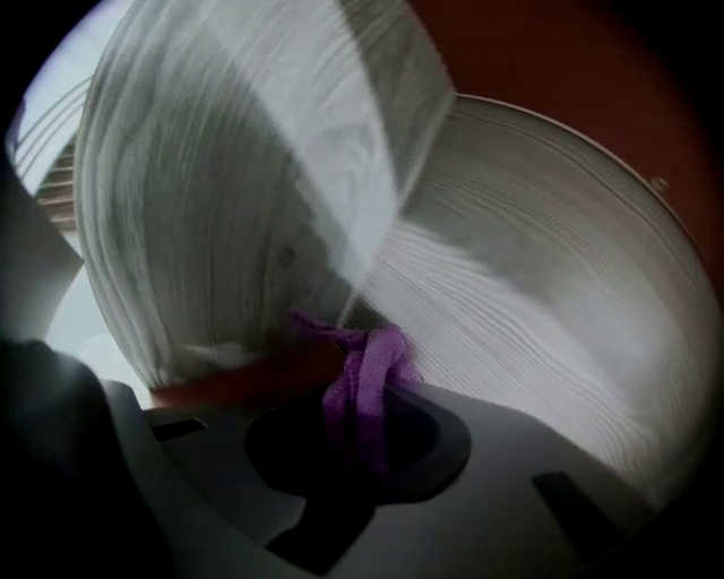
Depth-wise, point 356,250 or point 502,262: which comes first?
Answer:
point 502,262
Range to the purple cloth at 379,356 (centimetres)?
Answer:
approximately 9.5 cm
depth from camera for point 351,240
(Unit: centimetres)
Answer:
approximately 9.1 cm
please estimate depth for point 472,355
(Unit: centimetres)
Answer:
approximately 8.3 cm
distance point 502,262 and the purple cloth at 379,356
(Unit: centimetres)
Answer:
approximately 8.3 cm
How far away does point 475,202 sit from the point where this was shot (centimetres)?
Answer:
approximately 7.6 cm
